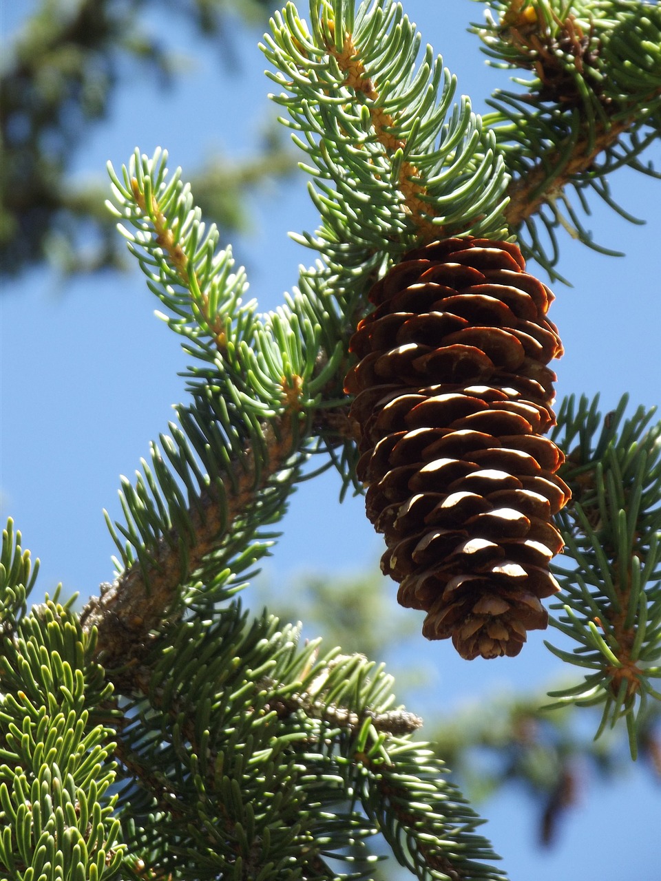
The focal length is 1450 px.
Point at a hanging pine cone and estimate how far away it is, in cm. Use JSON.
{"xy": [461, 439], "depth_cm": 33.0}
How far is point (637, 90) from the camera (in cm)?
38.6
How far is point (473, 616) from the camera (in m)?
0.320
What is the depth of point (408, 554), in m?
0.329
